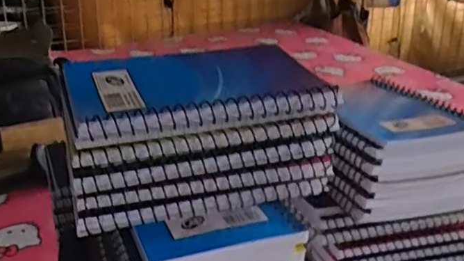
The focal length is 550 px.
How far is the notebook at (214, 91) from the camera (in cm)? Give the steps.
Edge pixels: (71, 122), (335, 87)
Actual size ≈ 14.0 cm
Size in the image = √((335 - 71)² + (122 - 87)²) = 266 px
Depth = focal length · actual size / size in the image = 550 · 14.0 / 266 = 28.9 cm
